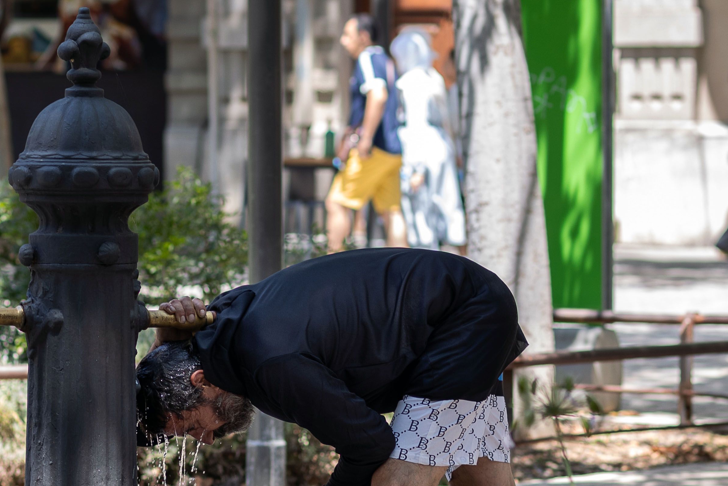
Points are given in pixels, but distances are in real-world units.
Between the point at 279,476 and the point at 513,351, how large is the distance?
5.51 metres

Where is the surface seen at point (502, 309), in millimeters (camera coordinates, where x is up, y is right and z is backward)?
(-160, 333, -7484)

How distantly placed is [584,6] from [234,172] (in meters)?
20.0

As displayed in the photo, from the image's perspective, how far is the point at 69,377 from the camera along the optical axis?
7.48m

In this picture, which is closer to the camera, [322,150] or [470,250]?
[470,250]

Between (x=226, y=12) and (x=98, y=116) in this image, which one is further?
(x=226, y=12)

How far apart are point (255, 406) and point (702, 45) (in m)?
30.8

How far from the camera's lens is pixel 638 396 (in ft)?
59.8

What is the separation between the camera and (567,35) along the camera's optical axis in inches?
694

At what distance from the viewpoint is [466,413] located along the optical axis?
747 centimetres

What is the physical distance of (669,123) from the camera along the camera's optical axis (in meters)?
37.8

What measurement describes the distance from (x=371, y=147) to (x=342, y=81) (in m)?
14.6

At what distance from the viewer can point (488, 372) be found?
24.4 feet

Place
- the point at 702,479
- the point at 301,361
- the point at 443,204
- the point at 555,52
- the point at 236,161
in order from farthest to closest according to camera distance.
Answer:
the point at 236,161 > the point at 443,204 > the point at 555,52 > the point at 702,479 > the point at 301,361

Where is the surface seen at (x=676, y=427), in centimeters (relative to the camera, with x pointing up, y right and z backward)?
(-85, 144, -1433)

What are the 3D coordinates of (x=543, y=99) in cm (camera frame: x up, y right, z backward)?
(81, 102, -1766)

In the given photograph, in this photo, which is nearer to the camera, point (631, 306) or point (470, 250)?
point (470, 250)

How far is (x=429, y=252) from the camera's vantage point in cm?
756

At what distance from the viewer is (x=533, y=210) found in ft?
50.9

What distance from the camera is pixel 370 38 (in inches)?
958

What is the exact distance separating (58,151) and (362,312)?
873 millimetres

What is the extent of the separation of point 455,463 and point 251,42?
5.51 metres

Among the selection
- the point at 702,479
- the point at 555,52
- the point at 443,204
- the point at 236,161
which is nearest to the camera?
the point at 702,479
